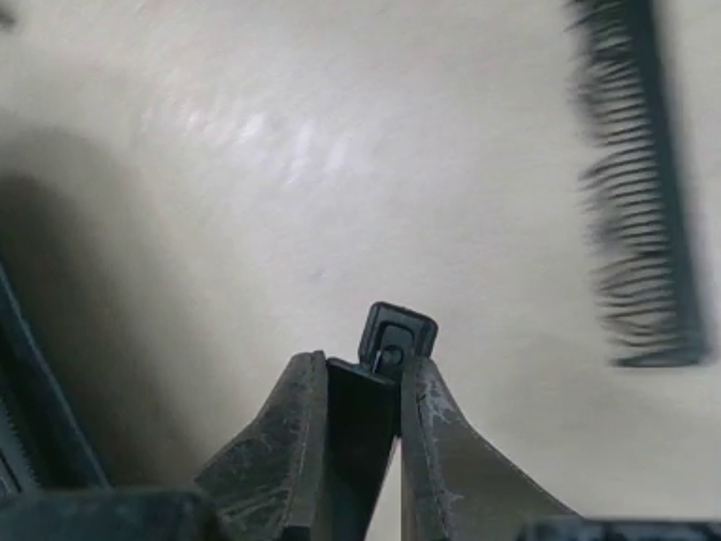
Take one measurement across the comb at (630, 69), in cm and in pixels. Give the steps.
Actual span ≈ 2.2 cm
Edges: (577, 77), (665, 65)
Span in the image = √((665 - 577)² + (77 - 65)²) = 89 px
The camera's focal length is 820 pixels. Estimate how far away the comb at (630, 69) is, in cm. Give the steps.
Distance = focal length × actual span / span in the image = 820 × 2.2 / 89 = 20.3 cm
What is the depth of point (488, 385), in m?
0.22
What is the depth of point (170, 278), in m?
0.24
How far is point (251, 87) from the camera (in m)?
0.24
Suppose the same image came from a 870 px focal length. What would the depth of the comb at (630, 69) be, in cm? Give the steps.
Distance = focal length × actual span / span in the image = 870 × 2.2 / 89 = 21.5 cm
